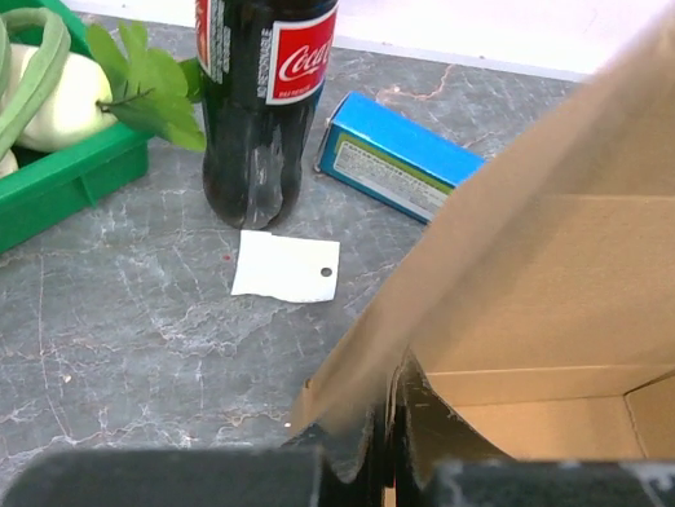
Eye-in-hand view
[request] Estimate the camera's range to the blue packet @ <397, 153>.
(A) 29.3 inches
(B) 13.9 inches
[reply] B
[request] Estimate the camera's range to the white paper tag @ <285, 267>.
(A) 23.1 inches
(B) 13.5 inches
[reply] B
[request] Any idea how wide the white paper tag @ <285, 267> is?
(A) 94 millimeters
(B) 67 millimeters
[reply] B
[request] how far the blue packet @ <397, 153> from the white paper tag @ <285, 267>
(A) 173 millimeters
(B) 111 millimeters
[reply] B
